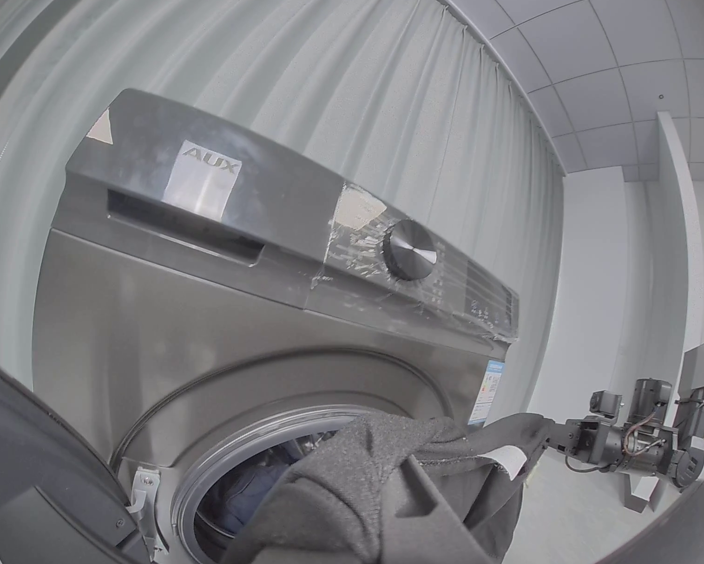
The distance between the camera and point x=392, y=368 comes out to 248 mm.
The distance between the camera and point x=195, y=136 comes out to 146 mm.
The distance between the camera and point x=544, y=268 comes out to 1718 mm.
The distance between the camera and point x=438, y=370 comes out to 271 mm.
The distance between the camera and point x=480, y=292 comes out to 302 mm.
The distance between the camera and point x=464, y=312 comes out to 274 mm.
